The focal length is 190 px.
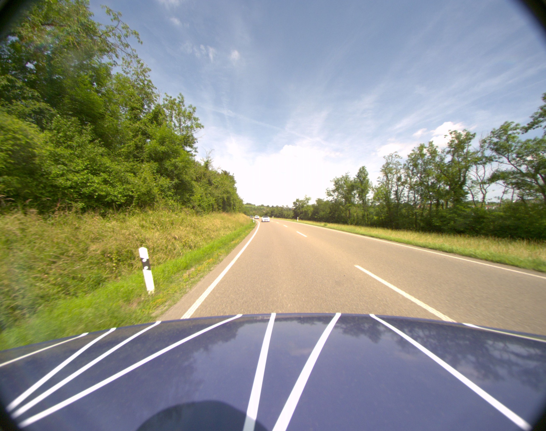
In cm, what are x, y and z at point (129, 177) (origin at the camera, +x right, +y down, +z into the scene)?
(-707, -194, 936)

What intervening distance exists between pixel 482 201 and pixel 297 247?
43.6 metres

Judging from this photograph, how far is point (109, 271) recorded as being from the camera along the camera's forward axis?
17.1ft

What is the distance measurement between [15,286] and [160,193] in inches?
442

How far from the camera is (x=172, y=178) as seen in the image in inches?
573

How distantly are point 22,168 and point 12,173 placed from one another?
85 centimetres

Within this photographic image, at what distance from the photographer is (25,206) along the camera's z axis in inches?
222

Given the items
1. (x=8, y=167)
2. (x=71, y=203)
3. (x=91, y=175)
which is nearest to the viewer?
(x=8, y=167)

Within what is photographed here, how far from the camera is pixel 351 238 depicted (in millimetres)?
12332

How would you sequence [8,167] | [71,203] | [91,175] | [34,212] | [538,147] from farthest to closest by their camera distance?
[538,147] > [91,175] > [71,203] > [34,212] > [8,167]

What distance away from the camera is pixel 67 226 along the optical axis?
5.78 m

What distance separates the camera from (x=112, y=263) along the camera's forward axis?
5.42 meters

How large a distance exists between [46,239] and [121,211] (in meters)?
5.59

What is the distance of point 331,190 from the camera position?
199ft

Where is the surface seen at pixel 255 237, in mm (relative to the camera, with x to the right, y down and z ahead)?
(-1418, 1515, 14635)

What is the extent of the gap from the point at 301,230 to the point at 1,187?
17.3 metres

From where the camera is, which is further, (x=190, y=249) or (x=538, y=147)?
(x=538, y=147)

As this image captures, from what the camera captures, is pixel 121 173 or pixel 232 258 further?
pixel 121 173

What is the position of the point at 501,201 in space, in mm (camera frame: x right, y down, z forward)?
(36986, -2687, 31245)

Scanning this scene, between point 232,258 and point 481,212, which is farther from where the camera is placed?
point 481,212

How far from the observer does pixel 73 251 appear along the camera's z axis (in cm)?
489

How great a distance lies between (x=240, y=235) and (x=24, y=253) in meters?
11.9

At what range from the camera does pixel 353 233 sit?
15.6 meters
